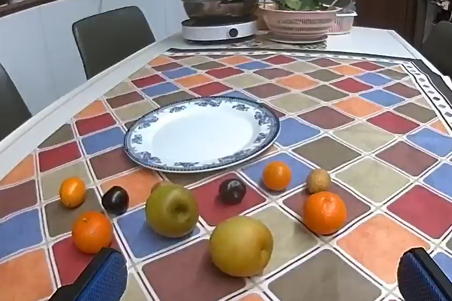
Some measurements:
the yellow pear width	48 mm
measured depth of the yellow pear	233 mm
